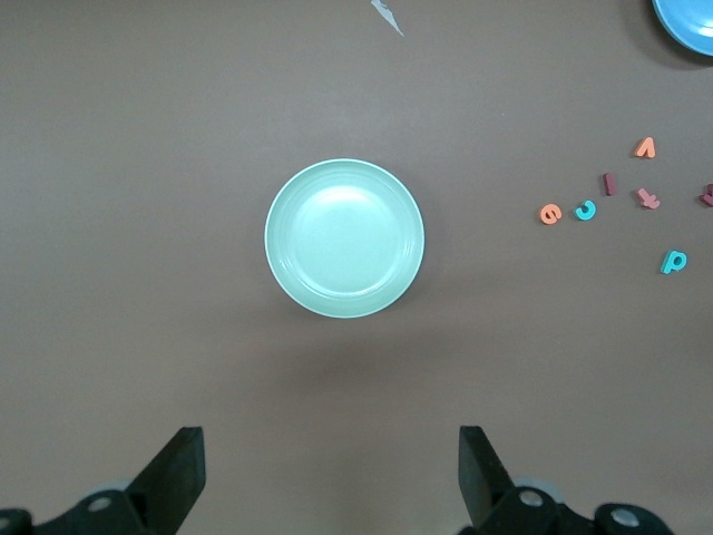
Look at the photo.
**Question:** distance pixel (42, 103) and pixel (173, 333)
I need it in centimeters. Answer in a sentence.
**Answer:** The distance separating pixel (42, 103) and pixel (173, 333) is roughly 32.6 centimeters.

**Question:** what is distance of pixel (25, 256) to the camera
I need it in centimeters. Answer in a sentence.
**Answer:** The depth of pixel (25, 256) is 55.6 centimeters.

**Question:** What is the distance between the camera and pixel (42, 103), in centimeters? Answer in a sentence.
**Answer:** The z-distance from the camera to pixel (42, 103) is 52.6 centimeters.

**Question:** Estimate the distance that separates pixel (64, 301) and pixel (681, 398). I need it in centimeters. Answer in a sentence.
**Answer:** Pixel (681, 398) lies at a distance from pixel (64, 301) of about 85.0 centimeters.

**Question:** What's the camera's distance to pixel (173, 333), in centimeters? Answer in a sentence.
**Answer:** The z-distance from the camera to pixel (173, 333) is 57.4 centimeters.

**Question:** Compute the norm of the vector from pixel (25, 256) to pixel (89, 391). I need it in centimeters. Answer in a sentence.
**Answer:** In the real scene, pixel (25, 256) and pixel (89, 391) are separated by 19.7 centimeters, point to point.

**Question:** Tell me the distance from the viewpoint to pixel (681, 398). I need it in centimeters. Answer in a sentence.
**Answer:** Pixel (681, 398) appears at a camera distance of 59.6 centimeters.

